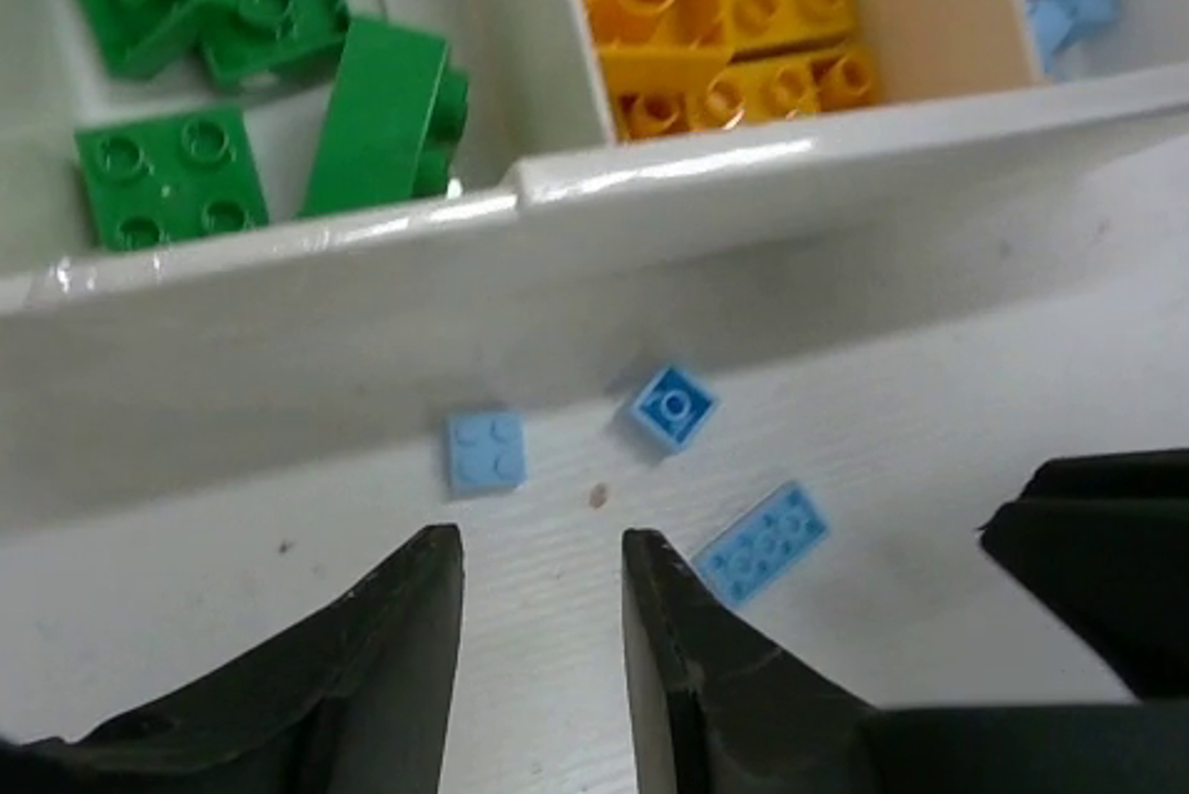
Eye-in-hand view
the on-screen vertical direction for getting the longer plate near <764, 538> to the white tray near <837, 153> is up
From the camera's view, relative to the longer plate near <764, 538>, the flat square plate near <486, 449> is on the left.
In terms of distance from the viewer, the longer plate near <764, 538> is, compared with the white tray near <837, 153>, farther.
